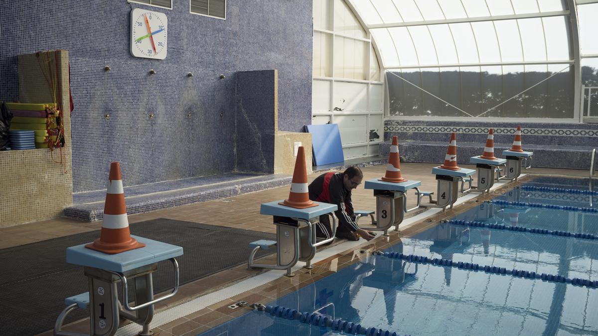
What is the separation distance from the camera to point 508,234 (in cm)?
740

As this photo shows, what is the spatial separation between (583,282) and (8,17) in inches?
307

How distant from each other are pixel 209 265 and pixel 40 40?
489 cm

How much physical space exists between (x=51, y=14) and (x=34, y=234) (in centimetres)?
346

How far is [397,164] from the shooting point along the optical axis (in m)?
6.97

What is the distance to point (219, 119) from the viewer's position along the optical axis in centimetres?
1171

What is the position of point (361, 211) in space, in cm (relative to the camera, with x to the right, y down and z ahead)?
(79, 56, 714)

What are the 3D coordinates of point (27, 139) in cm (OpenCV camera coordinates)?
(-358, -37, 741)

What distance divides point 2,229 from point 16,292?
2.79 m

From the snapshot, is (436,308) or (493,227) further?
(493,227)

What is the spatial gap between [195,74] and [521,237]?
266 inches

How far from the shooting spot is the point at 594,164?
1486cm

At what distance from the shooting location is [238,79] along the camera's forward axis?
12.0 m

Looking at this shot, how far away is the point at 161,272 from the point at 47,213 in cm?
322

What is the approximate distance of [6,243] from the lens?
20.8ft

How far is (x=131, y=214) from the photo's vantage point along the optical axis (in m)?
8.14

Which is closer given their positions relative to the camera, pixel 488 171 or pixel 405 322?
pixel 405 322

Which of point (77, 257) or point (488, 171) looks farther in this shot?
point (488, 171)

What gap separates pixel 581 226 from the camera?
7926 millimetres

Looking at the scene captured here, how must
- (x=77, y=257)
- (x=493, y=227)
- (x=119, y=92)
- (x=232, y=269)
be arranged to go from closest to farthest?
(x=77, y=257)
(x=232, y=269)
(x=493, y=227)
(x=119, y=92)

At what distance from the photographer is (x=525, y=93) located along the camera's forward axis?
1723 centimetres

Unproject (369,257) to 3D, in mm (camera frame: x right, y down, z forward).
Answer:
(751, 955, 6000)

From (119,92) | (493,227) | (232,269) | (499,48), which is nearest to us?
(232,269)
